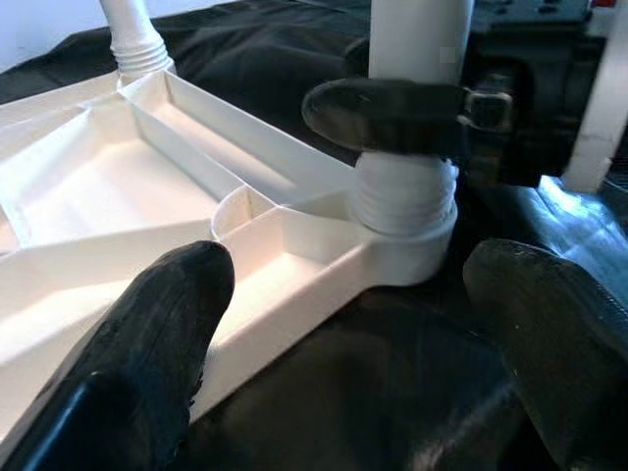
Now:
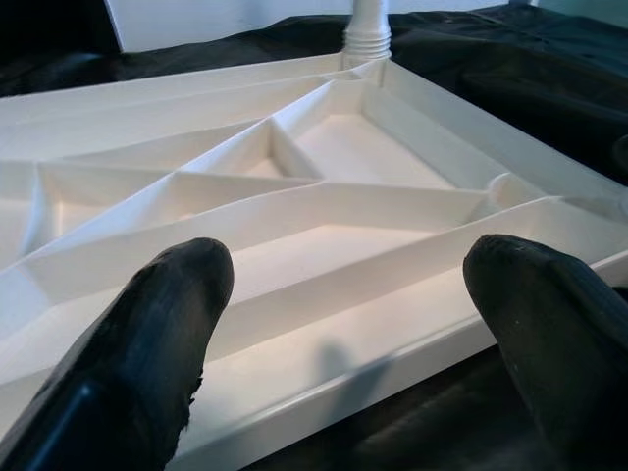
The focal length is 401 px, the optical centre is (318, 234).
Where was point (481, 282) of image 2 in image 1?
on the gripper
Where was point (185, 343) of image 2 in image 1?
on the gripper
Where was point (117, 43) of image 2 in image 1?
out of view
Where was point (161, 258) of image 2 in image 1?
on the gripper
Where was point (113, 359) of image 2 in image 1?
on the gripper
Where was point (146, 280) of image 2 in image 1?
on the gripper
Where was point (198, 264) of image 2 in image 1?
on the gripper
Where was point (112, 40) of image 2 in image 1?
out of view
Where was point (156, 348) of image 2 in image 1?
on the gripper
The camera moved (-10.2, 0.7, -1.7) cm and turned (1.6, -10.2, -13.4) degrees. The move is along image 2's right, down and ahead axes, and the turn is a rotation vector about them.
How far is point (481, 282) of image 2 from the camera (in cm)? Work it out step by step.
Match in image 1: it moves with the camera, so can't triangulate
Depth by eye ≈ 9.7 cm
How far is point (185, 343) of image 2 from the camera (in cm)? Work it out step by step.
Match in image 1: it moves with the camera, so can't triangulate
Depth by eye ≈ 7.6 cm
